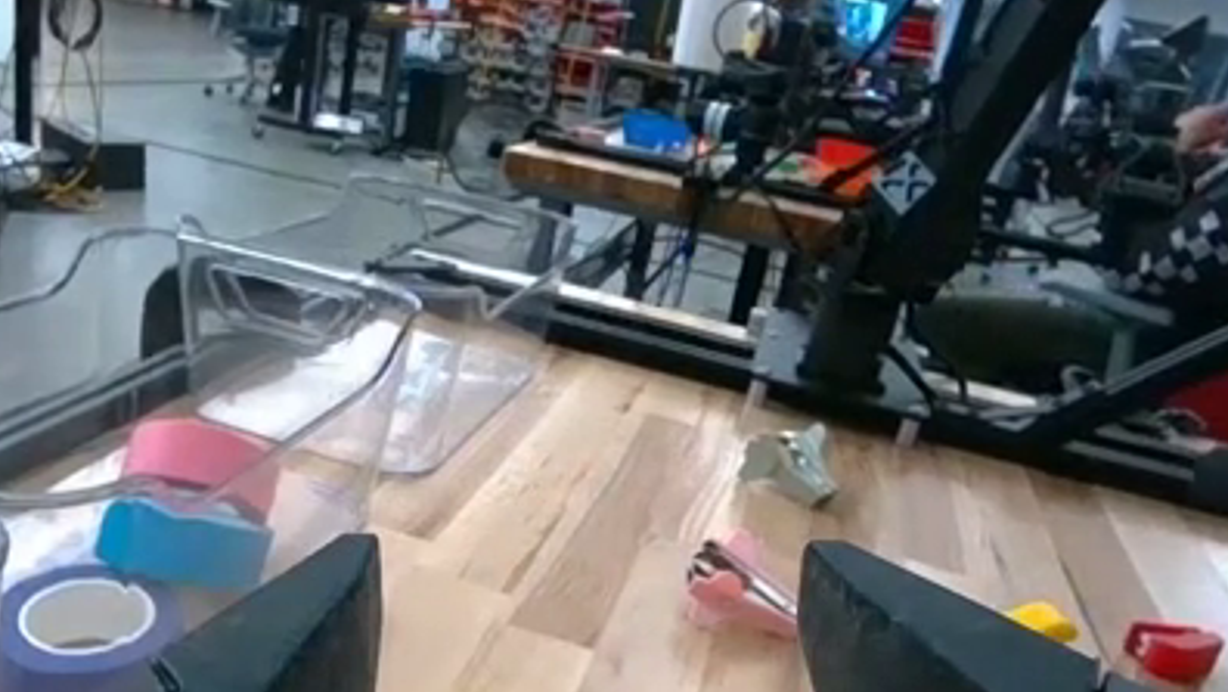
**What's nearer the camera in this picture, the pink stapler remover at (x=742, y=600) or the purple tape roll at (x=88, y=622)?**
The purple tape roll.

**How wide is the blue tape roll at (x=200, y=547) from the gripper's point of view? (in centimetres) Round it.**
3 cm.

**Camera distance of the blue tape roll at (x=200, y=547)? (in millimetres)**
366 mm.

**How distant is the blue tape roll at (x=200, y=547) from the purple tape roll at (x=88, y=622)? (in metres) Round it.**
0.05 m.

